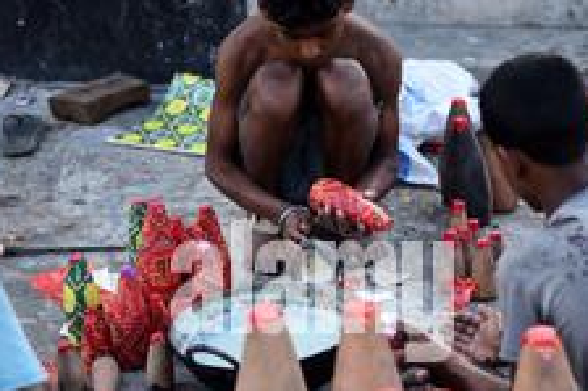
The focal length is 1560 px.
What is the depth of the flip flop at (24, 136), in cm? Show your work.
Edge pixels: (0, 129), (49, 129)
Physical span ≈ 18.8 cm
Span in pixels = 49 - 0 = 49 px
Depth = focal length * physical span / span in pixels = 1560 * 18.8 / 49 = 598.5 cm
